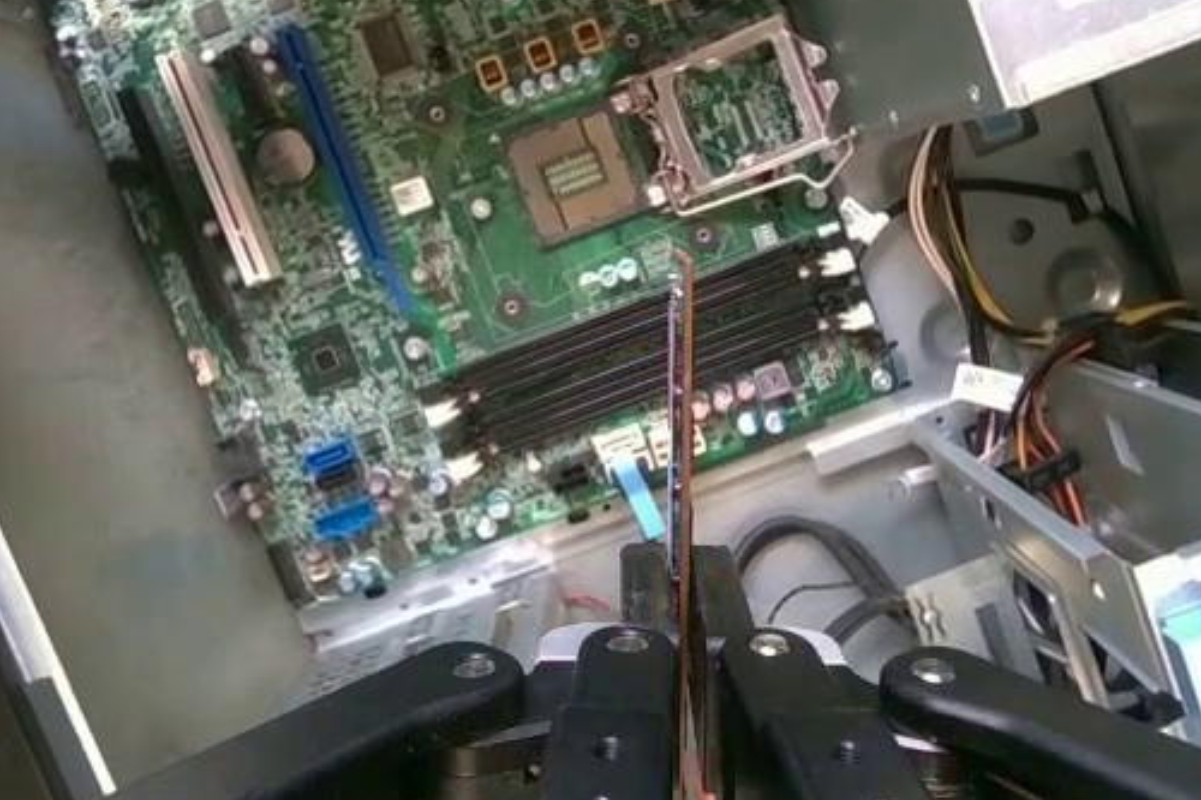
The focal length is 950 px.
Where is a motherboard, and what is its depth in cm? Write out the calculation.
Location: (421, 145)
Edge pixels: (176, 322), (824, 95)
Apparent size = √((824 - 176)² + (322 - 95)²) = 687 px
True size ≈ 24.7 cm
Distance = focal length × true size / apparent size = 950 × 24.7 / 687 = 34.2 cm
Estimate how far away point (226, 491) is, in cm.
34.3
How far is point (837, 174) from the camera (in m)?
0.354
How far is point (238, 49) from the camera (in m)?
0.338
